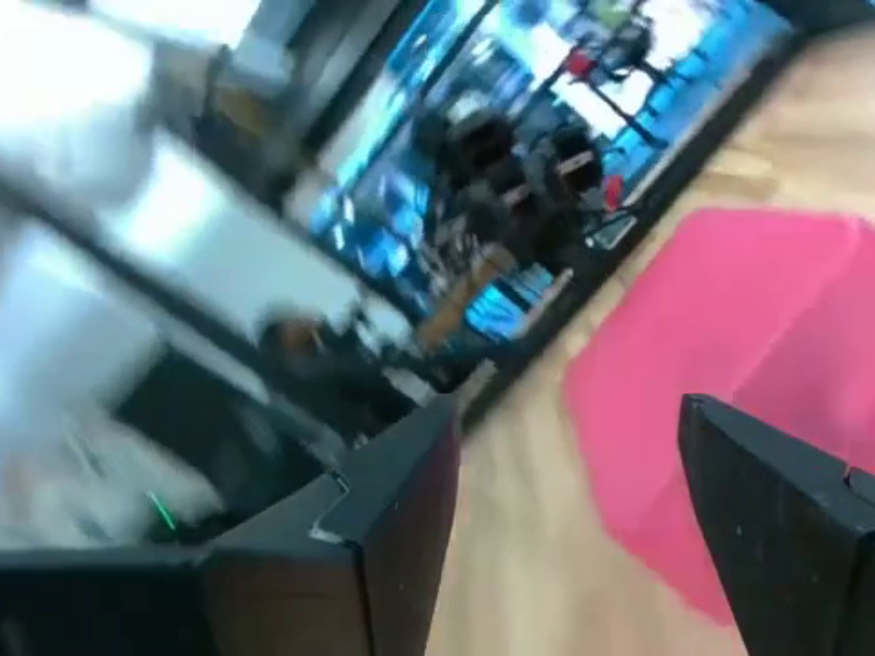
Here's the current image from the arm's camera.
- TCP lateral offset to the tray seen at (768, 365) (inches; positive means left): -3
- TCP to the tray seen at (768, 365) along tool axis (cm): 12
